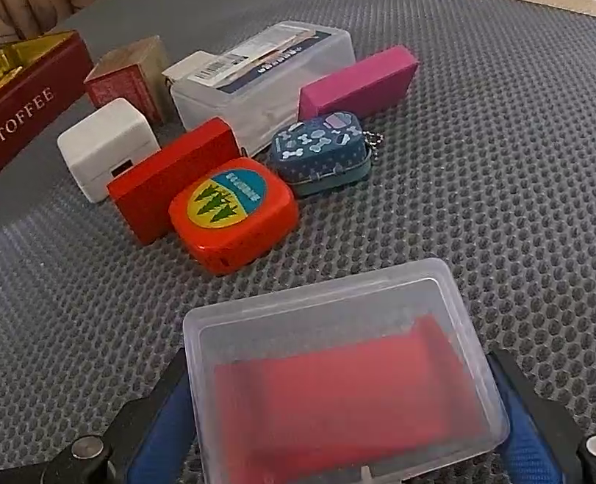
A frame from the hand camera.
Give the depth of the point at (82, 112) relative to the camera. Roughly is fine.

approx. 12 inches

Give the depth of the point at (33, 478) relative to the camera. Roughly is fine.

approx. 3 inches

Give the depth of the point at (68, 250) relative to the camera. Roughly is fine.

approx. 8 inches

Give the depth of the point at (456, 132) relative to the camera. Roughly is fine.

approx. 8 inches

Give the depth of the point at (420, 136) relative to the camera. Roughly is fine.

approx. 8 inches

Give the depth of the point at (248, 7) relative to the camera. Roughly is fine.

approx. 15 inches

